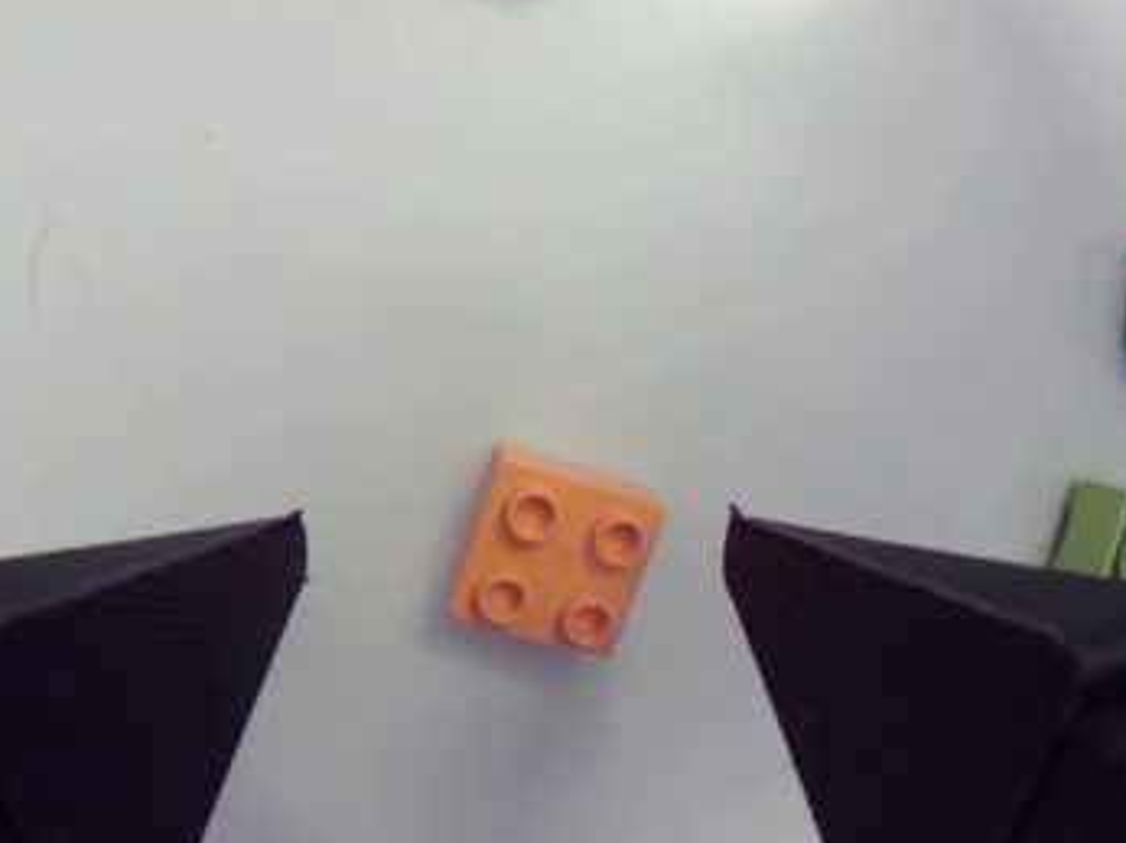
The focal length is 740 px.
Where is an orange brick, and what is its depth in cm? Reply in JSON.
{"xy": [561, 551], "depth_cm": 12.7}
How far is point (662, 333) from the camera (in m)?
0.147
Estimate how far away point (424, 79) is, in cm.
14.3
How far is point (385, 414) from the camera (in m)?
0.144
